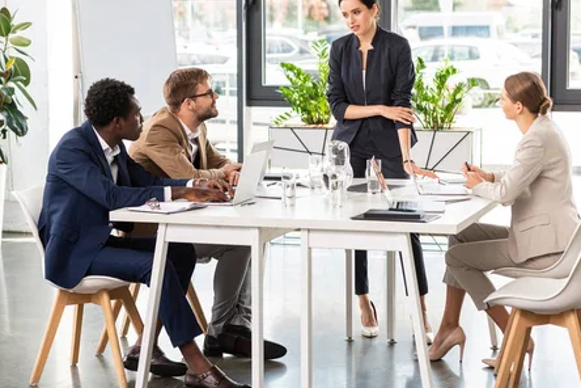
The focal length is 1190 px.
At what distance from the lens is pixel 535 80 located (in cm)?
472

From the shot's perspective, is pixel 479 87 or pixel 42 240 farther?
pixel 479 87

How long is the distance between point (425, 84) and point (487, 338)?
2882 millimetres

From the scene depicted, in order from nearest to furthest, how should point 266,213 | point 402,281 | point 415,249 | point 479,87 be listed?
point 266,213
point 415,249
point 402,281
point 479,87

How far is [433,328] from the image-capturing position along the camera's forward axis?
228 inches

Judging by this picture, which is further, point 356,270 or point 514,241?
point 356,270

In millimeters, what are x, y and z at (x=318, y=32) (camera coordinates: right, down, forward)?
(209, -1199, 8837)

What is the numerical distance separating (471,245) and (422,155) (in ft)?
9.80

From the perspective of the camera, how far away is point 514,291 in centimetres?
447

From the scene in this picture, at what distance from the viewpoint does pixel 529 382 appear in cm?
481

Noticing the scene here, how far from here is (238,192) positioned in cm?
459

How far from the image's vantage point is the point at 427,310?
6.21 m

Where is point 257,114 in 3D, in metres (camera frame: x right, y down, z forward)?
(-0.25, -0.60, 8.98)

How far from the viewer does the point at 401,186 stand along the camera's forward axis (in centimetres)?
533

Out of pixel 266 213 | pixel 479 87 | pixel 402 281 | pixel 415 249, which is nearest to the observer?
pixel 266 213

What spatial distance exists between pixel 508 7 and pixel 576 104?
836 mm

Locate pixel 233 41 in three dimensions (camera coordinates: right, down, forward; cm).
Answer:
(-43, -114, 891)

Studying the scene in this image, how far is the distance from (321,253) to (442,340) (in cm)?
292

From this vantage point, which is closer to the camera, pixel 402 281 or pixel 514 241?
pixel 514 241

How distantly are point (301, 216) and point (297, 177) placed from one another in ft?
3.39

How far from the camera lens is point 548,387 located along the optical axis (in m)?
4.72

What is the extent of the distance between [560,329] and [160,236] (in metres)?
2.26

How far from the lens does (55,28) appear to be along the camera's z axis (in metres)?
8.71
